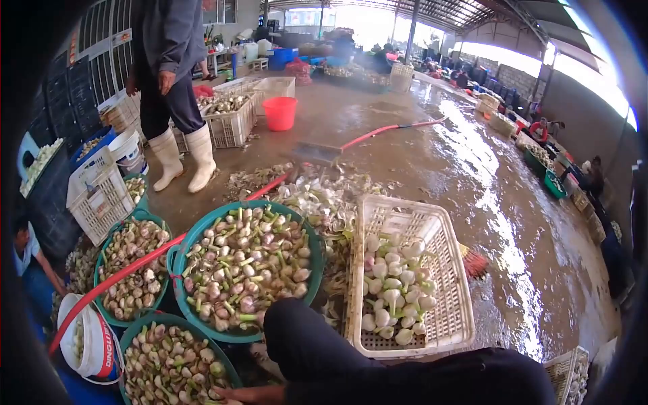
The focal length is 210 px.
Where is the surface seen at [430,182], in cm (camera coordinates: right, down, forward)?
(69.9, -22.5, 131.3)

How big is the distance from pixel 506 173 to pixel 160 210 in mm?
3211

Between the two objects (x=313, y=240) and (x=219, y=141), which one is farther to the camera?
(x=219, y=141)

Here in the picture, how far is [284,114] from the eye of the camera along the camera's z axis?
1447mm

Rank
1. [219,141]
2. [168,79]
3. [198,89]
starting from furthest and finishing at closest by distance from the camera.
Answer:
[198,89] > [219,141] > [168,79]

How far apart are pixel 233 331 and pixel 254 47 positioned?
4.52 meters

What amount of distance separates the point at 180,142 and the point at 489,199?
2478 mm

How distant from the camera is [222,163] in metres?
1.28

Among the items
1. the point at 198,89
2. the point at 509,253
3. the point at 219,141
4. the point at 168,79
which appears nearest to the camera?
the point at 168,79

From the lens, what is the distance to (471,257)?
90.9 centimetres

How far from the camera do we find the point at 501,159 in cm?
198.3

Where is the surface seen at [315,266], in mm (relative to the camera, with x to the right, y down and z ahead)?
(-46, 170, 675)

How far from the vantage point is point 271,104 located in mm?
1388

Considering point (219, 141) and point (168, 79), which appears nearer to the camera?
point (168, 79)

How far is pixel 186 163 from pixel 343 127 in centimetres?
131.2

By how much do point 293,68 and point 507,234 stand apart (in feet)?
9.51

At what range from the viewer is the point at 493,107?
10.970ft

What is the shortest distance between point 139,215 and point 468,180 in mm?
2222

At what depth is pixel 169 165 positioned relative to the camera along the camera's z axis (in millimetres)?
995

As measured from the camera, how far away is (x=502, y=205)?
1278mm

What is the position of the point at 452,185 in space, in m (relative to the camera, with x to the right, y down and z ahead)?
(0.901, -0.218, 1.327)

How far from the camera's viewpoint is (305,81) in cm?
228.8
